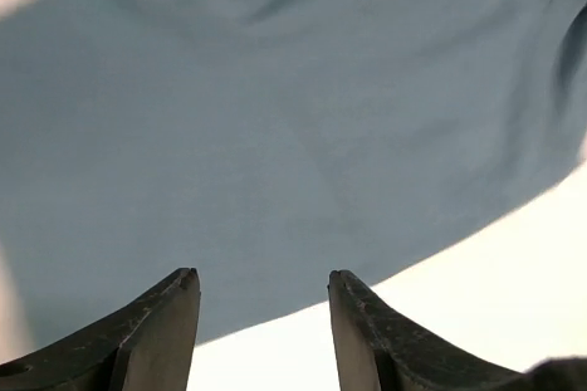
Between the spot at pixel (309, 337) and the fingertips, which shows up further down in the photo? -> the spot at pixel (309, 337)
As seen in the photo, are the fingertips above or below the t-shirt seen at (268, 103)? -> below
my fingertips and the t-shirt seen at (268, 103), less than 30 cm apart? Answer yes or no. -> yes
